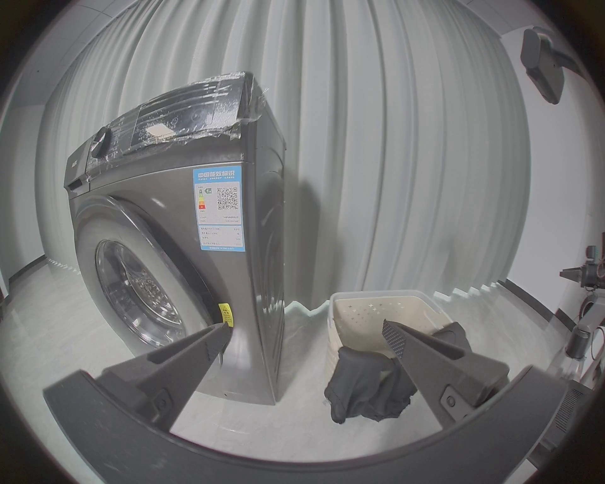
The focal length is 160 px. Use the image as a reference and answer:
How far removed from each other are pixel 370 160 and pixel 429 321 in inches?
27.00

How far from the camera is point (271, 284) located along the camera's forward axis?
35.2 centimetres

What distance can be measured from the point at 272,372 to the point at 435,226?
3.491 ft

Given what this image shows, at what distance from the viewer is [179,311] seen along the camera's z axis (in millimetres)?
219

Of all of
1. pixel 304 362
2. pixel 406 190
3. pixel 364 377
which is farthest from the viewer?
pixel 406 190

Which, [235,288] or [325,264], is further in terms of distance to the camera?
[325,264]

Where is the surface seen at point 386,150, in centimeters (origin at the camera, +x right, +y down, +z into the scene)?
(41.4, -44.7, 67.9)

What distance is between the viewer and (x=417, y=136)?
23.41 inches

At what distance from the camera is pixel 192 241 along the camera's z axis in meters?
0.20

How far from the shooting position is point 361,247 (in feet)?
2.55

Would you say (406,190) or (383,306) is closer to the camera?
(383,306)

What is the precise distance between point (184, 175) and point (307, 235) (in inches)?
24.91

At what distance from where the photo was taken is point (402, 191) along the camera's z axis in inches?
27.12

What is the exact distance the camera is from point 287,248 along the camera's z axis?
784mm

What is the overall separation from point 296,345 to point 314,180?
0.75 meters

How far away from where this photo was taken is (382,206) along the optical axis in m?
0.78

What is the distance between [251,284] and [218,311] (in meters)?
0.09

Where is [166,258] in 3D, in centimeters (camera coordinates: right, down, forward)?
(-17.5, 2.2, 17.5)

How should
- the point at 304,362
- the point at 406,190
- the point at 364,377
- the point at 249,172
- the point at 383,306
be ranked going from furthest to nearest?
the point at 406,190 > the point at 304,362 > the point at 383,306 > the point at 364,377 > the point at 249,172

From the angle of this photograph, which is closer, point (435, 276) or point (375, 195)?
point (375, 195)

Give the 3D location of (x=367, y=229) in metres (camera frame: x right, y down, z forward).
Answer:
(0.309, -0.056, 0.739)

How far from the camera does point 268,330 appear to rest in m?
0.32

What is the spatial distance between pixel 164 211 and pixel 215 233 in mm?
88
